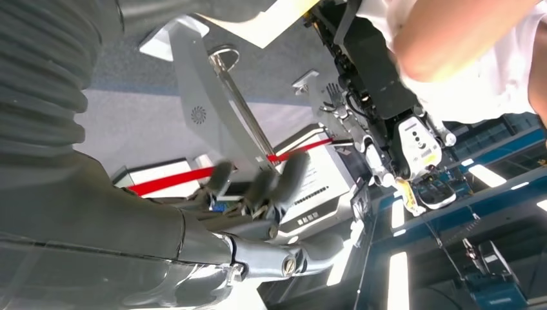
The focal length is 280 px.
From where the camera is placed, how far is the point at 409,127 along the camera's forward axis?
1889 millimetres

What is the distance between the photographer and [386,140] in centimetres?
198.6

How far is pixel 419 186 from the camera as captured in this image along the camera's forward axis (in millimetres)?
1979

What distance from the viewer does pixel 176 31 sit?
1.522 m

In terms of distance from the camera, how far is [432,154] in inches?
73.02
